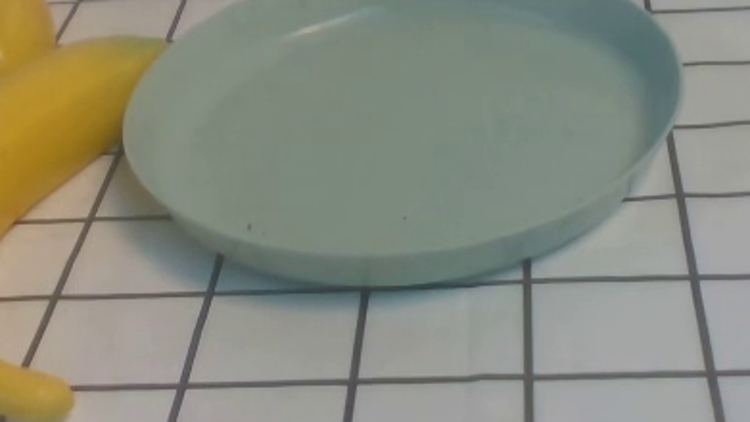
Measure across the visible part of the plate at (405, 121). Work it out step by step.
Physical span: about 17.9 cm
Opposite edges: (125, 122), (672, 122)
Span in the image = 672 - 125 = 547 px
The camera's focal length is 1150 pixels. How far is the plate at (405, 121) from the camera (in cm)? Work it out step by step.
Depth = focal length * physical span / span in the image = 1150 * 17.9 / 547 = 37.6 cm
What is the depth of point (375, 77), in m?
0.43
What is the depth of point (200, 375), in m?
0.32
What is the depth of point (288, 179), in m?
0.39
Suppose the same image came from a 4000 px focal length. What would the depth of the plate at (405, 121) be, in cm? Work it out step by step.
Depth = focal length * physical span / span in the image = 4000 * 17.9 / 547 = 130.9 cm
